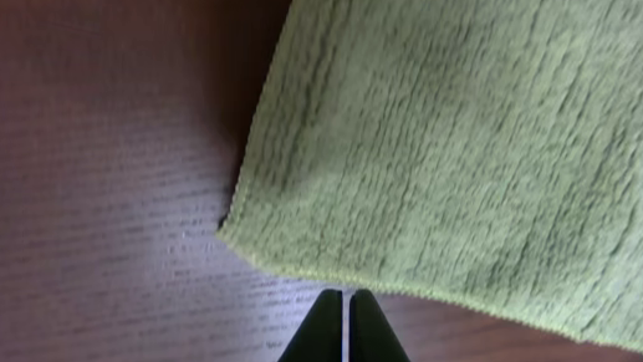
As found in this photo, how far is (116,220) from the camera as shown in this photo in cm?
12.9

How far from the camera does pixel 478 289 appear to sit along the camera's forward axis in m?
0.145

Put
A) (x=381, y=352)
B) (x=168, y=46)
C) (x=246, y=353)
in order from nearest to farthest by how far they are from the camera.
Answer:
1. (x=381, y=352)
2. (x=168, y=46)
3. (x=246, y=353)

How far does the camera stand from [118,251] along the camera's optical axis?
0.436 ft

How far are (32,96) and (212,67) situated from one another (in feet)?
0.164

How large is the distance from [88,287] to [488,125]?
0.460 feet

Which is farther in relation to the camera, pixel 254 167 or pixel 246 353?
pixel 246 353

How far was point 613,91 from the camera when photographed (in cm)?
12.7

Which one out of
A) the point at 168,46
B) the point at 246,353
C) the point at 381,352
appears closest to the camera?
the point at 381,352

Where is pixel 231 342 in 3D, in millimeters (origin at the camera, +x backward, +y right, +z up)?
(-148, -32, -58)

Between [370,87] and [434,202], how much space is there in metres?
0.044

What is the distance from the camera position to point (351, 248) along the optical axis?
13.7 centimetres

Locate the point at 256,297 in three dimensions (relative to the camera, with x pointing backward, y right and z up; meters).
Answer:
(-0.143, -0.022, -0.040)

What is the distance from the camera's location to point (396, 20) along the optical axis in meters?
0.119

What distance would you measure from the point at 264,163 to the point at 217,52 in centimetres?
3.5

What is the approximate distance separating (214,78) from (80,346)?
102 mm

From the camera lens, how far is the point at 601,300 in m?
0.152

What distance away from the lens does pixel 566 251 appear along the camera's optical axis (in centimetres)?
14.2

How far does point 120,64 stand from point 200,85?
0.074 ft

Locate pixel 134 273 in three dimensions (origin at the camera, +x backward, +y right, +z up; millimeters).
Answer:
(-136, -61, -30)

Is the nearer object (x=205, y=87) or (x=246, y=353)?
(x=205, y=87)

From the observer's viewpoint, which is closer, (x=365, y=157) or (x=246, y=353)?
(x=365, y=157)

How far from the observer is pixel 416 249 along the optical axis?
139 millimetres
